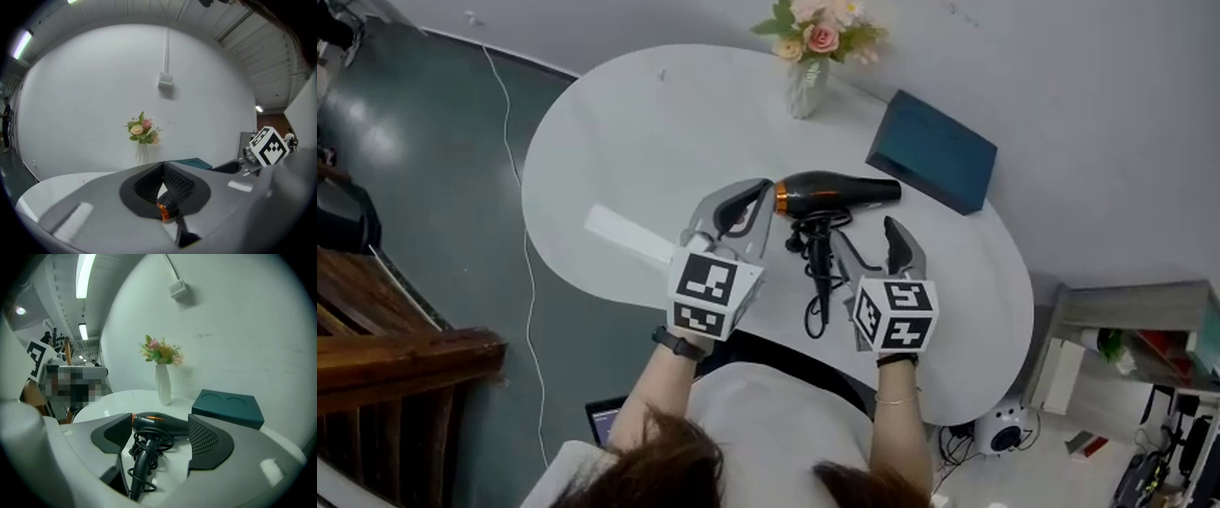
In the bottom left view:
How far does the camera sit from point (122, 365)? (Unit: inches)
42.0 in
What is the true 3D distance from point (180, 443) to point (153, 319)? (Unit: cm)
64.3 cm
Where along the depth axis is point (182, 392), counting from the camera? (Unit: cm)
43.2 cm
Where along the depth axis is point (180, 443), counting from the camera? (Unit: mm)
172 mm
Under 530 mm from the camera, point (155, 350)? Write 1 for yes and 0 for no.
1
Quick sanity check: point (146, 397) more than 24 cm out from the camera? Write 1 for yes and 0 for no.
1
